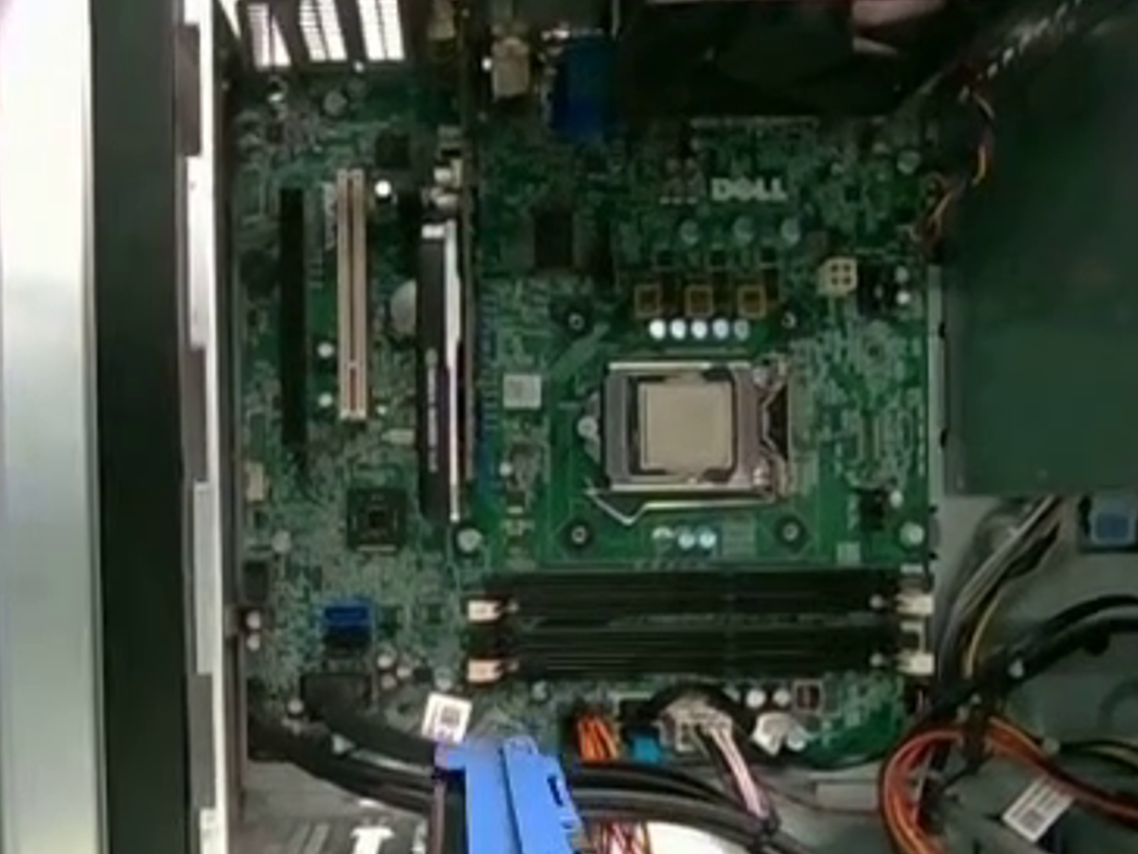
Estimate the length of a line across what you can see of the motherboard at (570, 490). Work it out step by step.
Physical size ~ 21.1 cm
Edges: (554, 723), (596, 127)
Size in pixels = sqrt((596 - 554)**2 + (723 - 127)**2) = 597 px
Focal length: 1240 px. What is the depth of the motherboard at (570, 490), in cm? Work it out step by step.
Distance from the camera = focal length * physical size / size in pixels = 1240 * 21.1 / 597 = 43.8 cm
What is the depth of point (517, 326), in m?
0.437
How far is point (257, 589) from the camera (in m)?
0.428
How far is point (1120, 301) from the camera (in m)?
0.324
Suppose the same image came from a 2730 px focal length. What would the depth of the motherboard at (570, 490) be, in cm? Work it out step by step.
Distance from the camera = focal length * physical size / size in pixels = 2730 * 21.1 / 597 = 96.5 cm
